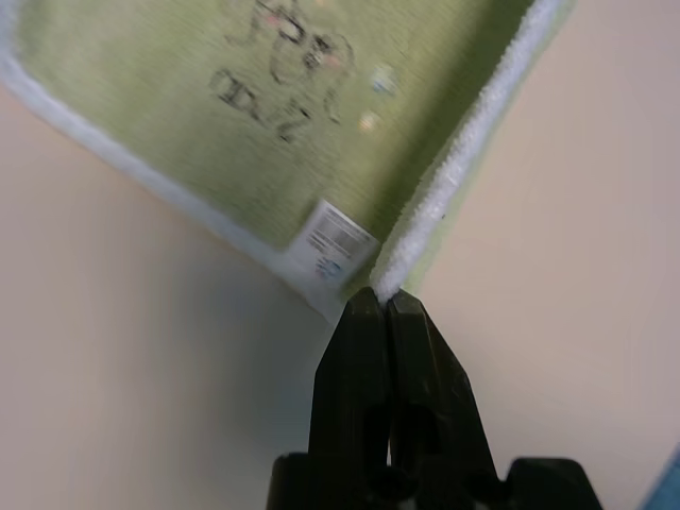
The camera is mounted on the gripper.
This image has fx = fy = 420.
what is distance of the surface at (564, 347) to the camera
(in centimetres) That's 17.0 centimetres.
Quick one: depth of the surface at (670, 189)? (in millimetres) It's roughly 168 millimetres from the lens.
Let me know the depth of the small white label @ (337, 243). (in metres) Maybe 0.160 metres.
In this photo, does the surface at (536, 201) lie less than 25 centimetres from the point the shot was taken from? yes
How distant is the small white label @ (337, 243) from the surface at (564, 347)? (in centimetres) Looks like 10.2 centimetres.
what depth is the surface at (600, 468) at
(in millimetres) Estimated at 171 millimetres.
